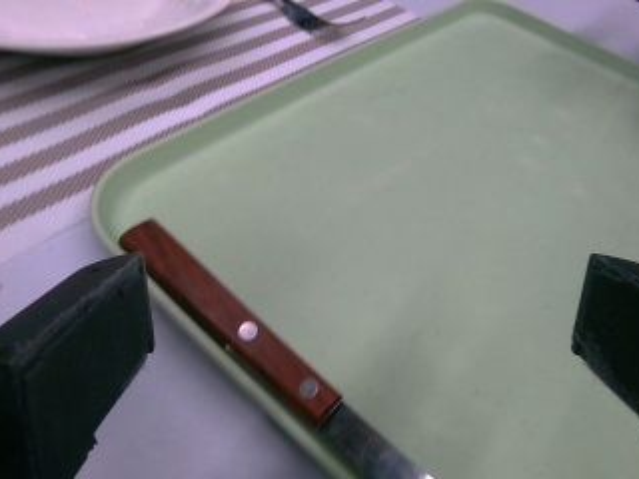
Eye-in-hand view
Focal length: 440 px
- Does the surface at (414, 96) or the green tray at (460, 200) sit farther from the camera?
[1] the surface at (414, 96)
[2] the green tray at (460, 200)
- 1
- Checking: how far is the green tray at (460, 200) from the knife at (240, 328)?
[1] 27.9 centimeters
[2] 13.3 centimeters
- 2
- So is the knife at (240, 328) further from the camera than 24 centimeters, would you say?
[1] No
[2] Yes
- 1
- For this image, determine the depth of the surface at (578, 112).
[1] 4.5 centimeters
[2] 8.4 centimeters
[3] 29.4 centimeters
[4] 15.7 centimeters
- 3
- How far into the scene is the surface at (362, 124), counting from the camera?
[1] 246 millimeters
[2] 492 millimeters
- 1
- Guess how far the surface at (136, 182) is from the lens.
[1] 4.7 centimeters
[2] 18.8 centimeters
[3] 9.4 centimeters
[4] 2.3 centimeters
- 2
